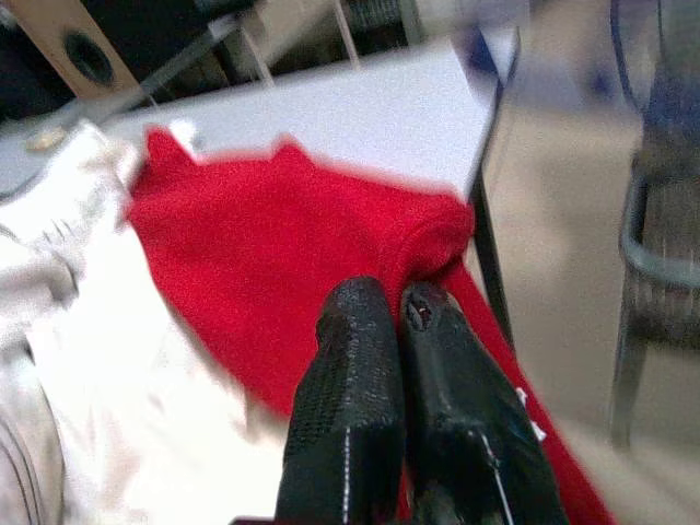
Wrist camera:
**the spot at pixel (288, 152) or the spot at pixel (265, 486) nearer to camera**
the spot at pixel (265, 486)

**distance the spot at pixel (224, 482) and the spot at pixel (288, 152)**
Close to 10 in.

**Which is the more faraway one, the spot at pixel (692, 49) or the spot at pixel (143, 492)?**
Looks like the spot at pixel (692, 49).

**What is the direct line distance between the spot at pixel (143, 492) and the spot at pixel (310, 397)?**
About 7 in.

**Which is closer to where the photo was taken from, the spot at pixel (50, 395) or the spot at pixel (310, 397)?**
The spot at pixel (310, 397) is closest.

